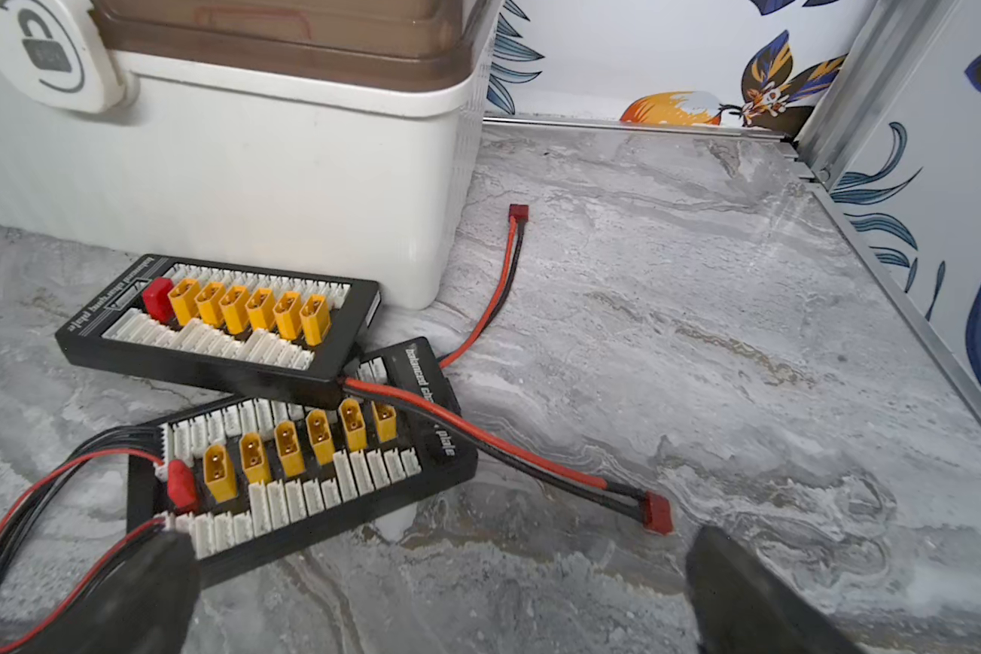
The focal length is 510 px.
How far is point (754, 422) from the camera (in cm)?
25.3
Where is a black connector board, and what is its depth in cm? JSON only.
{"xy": [424, 445], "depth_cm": 22.0}
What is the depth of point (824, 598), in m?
0.201
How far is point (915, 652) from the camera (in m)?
0.190
